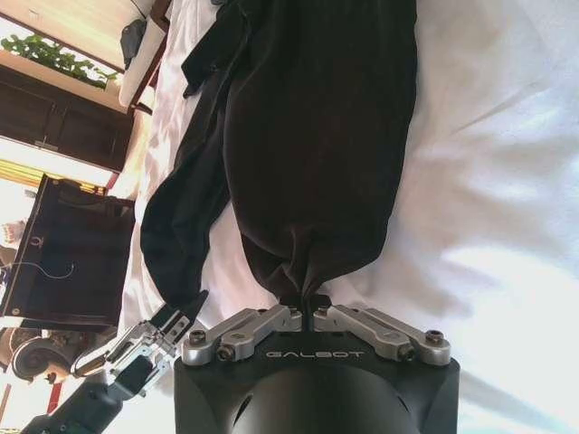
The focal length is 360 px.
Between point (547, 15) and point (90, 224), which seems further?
point (90, 224)

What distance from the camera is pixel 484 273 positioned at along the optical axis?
0.167 m

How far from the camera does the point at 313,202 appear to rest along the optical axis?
0.810ft

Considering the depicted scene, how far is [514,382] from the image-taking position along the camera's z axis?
15.6 centimetres

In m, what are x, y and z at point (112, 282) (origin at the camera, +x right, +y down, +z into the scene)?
(-1.404, 0.511, 2.864)

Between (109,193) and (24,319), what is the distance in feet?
8.994

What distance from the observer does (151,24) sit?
3.110 m

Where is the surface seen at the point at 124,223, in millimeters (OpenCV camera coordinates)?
(-1447, 37, 3170)

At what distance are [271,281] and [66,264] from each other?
295.3 centimetres

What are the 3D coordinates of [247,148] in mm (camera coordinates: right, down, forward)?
(-32, -60, 297)

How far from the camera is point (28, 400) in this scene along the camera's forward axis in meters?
3.110

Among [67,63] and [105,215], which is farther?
[67,63]

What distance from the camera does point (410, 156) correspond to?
0.208 metres

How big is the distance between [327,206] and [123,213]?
10.892 feet

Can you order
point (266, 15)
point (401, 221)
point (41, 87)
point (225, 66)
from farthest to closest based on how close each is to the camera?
point (41, 87) → point (225, 66) → point (266, 15) → point (401, 221)

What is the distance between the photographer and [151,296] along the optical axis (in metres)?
0.510

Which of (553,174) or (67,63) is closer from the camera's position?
(553,174)

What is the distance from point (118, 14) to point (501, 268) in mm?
4462

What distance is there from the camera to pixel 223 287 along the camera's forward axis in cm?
34.3

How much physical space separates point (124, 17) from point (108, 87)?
1464 millimetres

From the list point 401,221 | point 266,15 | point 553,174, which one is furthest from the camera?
point 266,15

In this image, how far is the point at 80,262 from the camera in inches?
108.23

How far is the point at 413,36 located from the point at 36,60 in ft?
17.892
